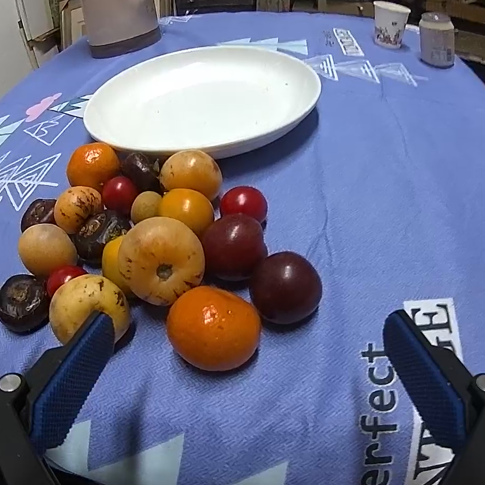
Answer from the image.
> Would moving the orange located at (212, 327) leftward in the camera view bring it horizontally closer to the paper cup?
no
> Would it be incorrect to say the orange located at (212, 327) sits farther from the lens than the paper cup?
yes
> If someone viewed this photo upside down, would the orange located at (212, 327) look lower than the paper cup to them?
no
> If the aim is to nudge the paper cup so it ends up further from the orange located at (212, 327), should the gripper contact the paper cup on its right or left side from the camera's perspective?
left
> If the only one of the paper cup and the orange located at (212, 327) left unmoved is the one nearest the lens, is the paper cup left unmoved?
no
